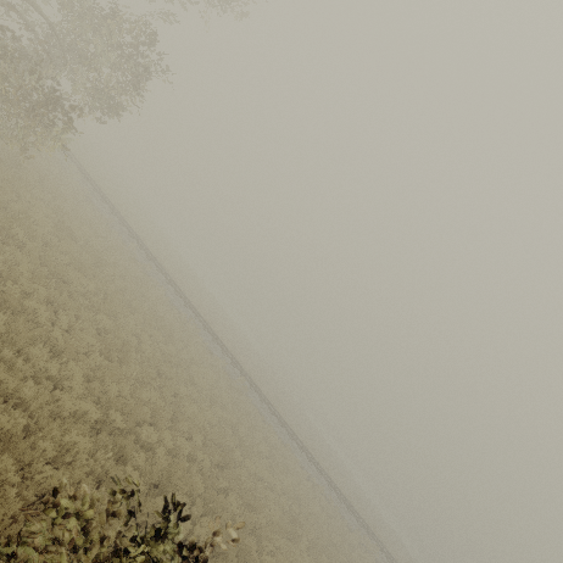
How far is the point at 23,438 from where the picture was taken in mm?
7449

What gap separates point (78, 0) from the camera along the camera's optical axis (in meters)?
14.4

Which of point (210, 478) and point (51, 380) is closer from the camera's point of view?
point (51, 380)

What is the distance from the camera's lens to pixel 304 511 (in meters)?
19.2

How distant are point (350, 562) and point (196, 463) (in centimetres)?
1297

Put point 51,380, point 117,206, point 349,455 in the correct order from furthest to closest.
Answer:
point 349,455 > point 117,206 > point 51,380

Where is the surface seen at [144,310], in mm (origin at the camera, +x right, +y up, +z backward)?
(-6808, -1351, -19210)

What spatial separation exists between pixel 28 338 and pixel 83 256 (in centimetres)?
854

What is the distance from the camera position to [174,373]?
16.6 m

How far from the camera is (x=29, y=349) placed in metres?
8.34

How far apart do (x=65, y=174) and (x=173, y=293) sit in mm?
10627

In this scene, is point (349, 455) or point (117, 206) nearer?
point (117, 206)

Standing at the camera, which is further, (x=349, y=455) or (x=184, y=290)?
(x=349, y=455)

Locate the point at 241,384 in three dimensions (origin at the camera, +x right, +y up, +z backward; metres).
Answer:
(-2.79, -6.94, -27.47)

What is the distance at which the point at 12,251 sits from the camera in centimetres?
1108

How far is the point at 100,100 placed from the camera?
16.0 metres

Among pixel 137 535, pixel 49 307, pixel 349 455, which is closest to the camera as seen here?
pixel 137 535

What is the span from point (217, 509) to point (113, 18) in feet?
57.6

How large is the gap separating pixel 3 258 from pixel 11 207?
3.78 m

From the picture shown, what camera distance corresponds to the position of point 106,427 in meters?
9.88
